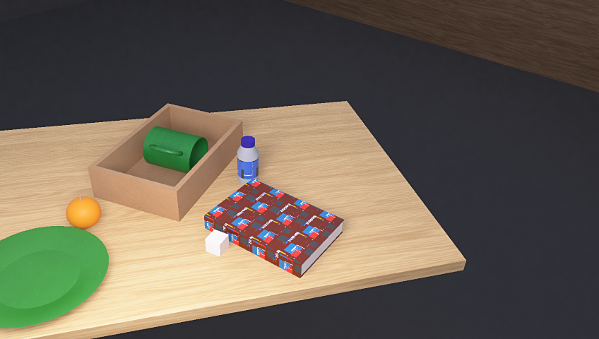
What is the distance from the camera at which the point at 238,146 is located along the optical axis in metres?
1.243

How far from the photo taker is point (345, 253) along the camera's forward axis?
3.248 ft

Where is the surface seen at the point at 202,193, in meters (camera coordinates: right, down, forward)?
(-0.205, 0.050, 1.109)

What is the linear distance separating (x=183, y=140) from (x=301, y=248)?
1.210ft

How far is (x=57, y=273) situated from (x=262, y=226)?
0.365 metres

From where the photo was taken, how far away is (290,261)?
92.4cm

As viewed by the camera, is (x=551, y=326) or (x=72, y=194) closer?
(x=72, y=194)

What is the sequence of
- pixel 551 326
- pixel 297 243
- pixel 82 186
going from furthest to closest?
pixel 551 326 → pixel 82 186 → pixel 297 243

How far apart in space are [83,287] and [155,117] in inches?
18.47

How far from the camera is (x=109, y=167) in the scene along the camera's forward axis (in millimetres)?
1093

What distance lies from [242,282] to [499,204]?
181.3cm

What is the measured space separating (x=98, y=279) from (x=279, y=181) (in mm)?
439

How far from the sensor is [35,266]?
91.5 centimetres

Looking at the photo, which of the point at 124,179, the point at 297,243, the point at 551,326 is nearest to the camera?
the point at 297,243

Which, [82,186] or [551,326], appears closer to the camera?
[82,186]

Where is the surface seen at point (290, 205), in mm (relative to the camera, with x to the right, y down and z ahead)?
(-18, 71, 1048)

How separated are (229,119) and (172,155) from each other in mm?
177

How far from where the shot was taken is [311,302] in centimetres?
187.9

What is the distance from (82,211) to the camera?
0.972m

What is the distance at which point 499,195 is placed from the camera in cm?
247.1

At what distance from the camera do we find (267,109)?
1436 mm

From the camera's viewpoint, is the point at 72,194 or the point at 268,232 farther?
the point at 72,194

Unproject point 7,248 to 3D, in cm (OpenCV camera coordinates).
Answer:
(-52.0, 14.1, 93.4)
